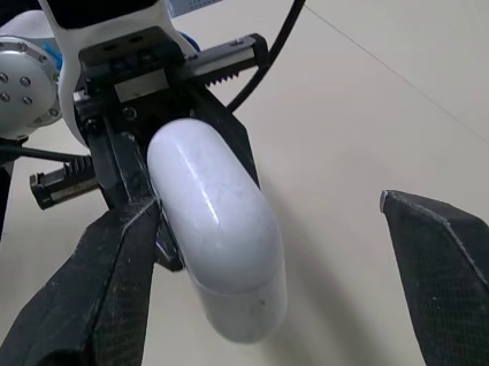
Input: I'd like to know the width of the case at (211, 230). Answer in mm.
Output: 21 mm.
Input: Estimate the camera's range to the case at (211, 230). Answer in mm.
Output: 89 mm.
